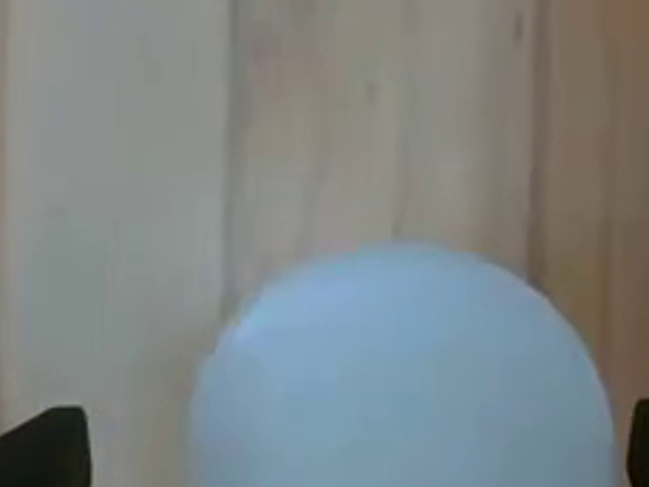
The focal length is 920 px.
the white cap at pixel (403, 454) z distance from camera (centimetres) ... 9.0
pixel (66, 179) z distance from camera (centimetres) ... 17.3
pixel (321, 83) z distance from camera (centimetres) ... 16.6
